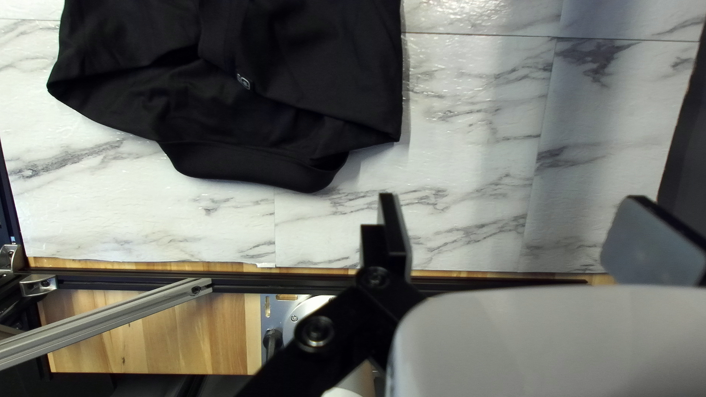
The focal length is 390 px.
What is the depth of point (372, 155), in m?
0.448
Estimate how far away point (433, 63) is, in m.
0.420
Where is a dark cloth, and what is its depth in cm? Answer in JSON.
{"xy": [256, 82], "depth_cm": 38.8}
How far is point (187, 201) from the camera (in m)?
0.459
